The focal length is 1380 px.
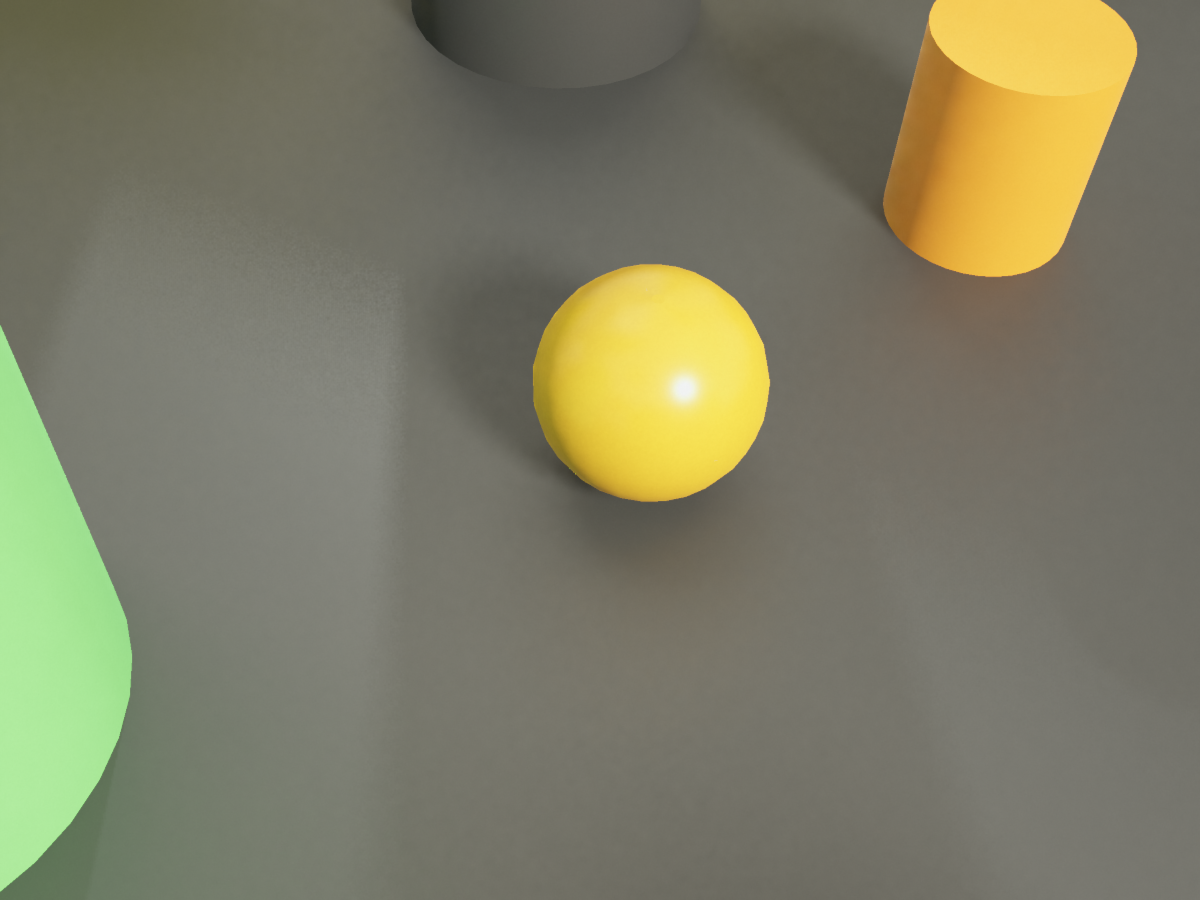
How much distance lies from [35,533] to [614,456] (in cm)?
9.3

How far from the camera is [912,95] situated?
0.955 ft

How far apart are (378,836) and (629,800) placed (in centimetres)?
4.0

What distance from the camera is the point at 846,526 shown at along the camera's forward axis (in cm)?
25.8

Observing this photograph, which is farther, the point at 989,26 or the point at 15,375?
the point at 989,26

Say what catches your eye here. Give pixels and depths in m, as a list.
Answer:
- ball (650,382): 0.228 m

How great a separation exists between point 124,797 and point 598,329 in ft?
0.353

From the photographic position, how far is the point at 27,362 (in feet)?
0.907

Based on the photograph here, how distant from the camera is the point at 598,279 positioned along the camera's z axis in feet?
0.799

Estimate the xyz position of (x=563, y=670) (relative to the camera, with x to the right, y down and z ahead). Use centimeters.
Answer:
(-0.6, 3.8, 23.6)

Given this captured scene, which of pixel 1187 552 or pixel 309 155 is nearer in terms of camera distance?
pixel 1187 552

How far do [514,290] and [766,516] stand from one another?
0.077 metres

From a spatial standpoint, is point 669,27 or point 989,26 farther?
point 669,27

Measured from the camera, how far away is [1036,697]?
0.236 m

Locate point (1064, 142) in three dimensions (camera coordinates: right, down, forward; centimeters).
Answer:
(9.3, -6.1, 27.5)

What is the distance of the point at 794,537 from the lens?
256mm

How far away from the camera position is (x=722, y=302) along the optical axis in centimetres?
23.9

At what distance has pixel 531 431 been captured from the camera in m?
0.270
